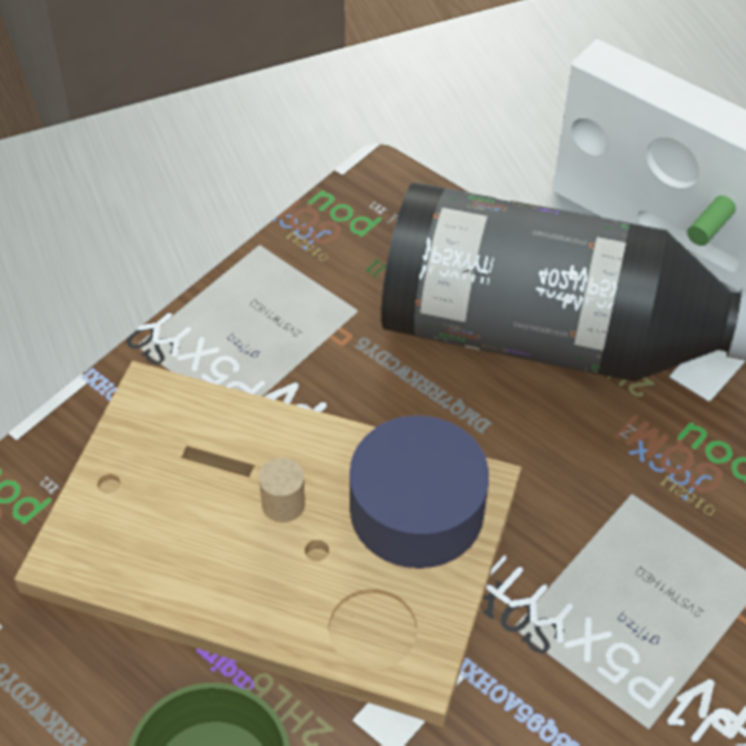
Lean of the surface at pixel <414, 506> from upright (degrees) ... 90
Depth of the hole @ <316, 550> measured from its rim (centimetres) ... 0.7
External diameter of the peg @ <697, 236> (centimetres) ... 1.1
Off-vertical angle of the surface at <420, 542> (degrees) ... 0
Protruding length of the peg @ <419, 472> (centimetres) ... 2.7
